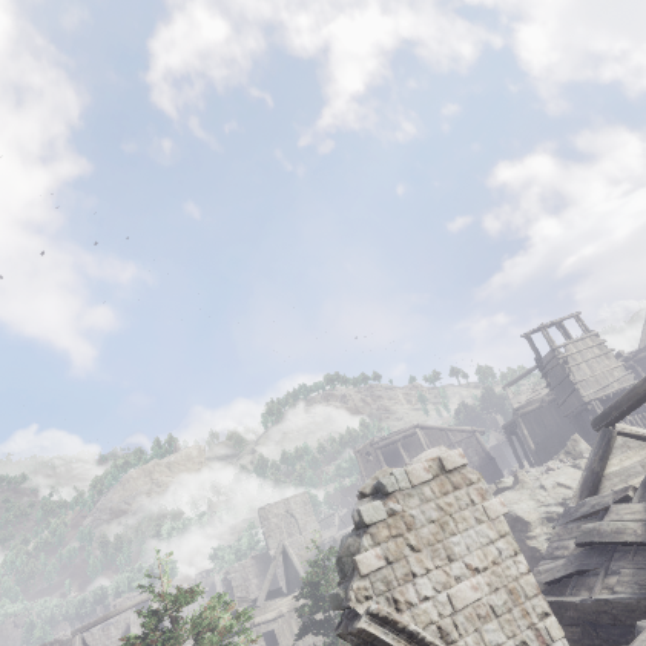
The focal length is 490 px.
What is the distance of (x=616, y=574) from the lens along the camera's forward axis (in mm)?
8828

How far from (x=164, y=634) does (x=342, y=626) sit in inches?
275

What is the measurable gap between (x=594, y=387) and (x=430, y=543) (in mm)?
28282

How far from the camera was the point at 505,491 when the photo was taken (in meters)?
24.9

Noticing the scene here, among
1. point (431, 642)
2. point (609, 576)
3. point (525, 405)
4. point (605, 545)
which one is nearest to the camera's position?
point (431, 642)

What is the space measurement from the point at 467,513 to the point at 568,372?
89.3 ft

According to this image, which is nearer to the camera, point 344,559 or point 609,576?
point 344,559

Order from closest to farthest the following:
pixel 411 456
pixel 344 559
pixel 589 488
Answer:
pixel 344 559 < pixel 589 488 < pixel 411 456

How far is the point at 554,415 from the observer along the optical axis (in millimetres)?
41194

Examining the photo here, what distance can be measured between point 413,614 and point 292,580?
32997 mm

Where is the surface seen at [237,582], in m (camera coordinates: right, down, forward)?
(-9.59, 28.35, 55.59)

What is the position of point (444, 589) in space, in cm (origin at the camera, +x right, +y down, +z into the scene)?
(179, 398, 769)

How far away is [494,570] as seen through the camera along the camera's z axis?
26.7 ft

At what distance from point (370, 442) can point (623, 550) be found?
42895 millimetres

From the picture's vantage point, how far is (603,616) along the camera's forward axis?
860cm

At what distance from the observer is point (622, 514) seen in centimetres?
959

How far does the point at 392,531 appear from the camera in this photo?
309 inches

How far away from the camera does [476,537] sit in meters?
8.32

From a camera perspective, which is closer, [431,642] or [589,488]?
[431,642]

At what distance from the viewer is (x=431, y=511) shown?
27.2ft

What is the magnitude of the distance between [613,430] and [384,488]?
8.54 metres

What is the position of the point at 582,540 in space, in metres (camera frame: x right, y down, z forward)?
(5.04, 4.23, 10.06)
